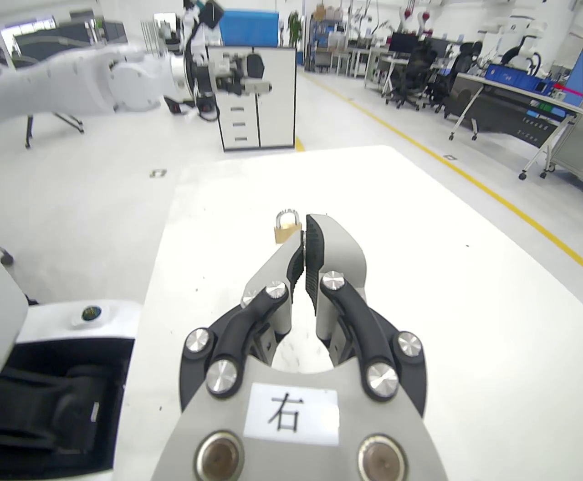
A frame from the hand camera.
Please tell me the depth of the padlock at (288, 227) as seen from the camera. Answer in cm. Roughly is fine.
35 centimetres

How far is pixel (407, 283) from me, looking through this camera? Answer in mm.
296 millimetres

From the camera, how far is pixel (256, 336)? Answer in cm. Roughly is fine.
8 centimetres

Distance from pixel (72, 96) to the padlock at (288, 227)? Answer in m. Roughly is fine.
4.77 metres

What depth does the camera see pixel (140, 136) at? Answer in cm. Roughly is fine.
262 centimetres

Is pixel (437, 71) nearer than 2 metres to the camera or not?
No

